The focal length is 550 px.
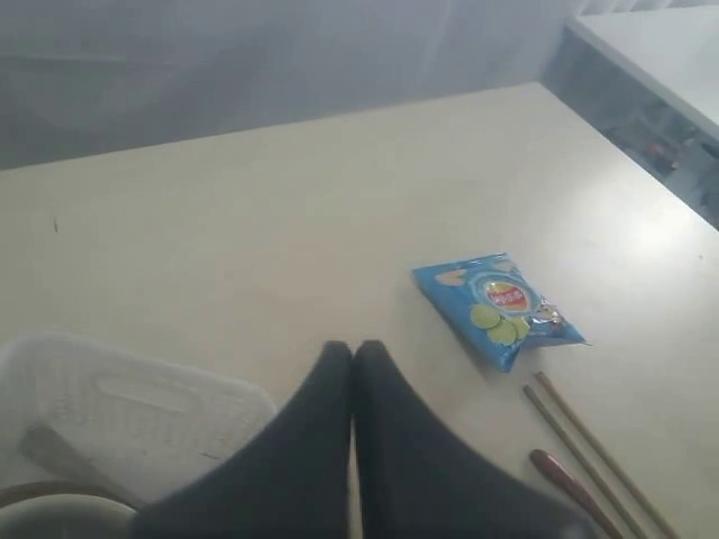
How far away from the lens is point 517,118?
840 millimetres

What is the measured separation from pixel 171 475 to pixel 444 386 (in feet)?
0.747

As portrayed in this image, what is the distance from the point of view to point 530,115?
862 mm

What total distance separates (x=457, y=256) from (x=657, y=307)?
0.852ft

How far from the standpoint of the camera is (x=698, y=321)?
0.664m

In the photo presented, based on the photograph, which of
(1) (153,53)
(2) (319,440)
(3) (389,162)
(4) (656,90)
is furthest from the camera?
(4) (656,90)

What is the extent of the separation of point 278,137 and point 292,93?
0.378 m

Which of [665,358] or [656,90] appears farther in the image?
[656,90]

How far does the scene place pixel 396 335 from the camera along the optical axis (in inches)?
19.47

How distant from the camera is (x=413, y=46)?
1.050 meters

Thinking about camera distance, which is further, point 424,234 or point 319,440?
point 424,234

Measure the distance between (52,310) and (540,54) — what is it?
121.1 cm

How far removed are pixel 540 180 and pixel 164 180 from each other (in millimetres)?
480

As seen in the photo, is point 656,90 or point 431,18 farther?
point 656,90

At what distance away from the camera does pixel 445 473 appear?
0.067 m

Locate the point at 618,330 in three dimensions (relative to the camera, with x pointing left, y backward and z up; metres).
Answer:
(-0.281, -0.602, -0.093)

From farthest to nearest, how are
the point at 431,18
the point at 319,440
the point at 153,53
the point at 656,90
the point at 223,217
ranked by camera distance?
the point at 656,90, the point at 431,18, the point at 153,53, the point at 223,217, the point at 319,440

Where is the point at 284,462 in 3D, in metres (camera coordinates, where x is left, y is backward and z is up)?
(0.009, -0.070, -0.027)

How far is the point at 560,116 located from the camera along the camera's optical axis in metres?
0.892

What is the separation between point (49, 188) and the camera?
0.481m

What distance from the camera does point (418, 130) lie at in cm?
73.1

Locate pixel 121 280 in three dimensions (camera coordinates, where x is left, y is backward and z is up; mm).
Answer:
(188, -444, -28)

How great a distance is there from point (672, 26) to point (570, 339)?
129.1 cm
